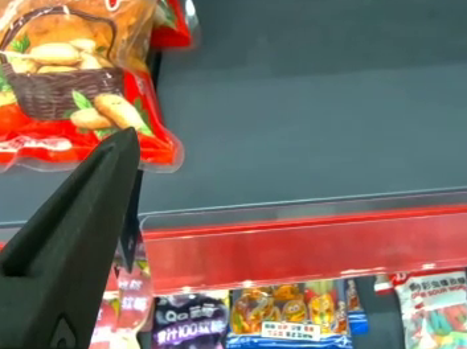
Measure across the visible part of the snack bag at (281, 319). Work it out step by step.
Physical size ≈ 14.6 cm
Opposite edges: (232, 319), (347, 319)
Size in the image = 347 - 232 = 115 px
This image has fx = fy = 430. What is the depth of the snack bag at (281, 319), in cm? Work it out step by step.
Distance = focal length * physical size / size in the image = 430 * 14.6 / 115 = 54.6 cm
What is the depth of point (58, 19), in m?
0.238
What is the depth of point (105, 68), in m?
0.238
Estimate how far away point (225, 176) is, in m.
0.249
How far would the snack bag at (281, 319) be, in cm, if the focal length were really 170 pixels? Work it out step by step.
Distance = focal length * physical size / size in the image = 170 * 14.6 / 115 = 21.6 cm
